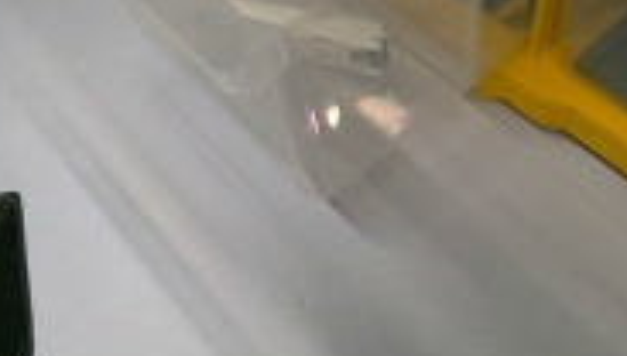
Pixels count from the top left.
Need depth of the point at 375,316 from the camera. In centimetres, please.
23.5 cm

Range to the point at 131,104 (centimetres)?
29.7 cm

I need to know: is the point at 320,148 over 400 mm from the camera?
no

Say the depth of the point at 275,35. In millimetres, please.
169 mm

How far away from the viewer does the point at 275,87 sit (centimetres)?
18.5 cm

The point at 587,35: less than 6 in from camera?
no

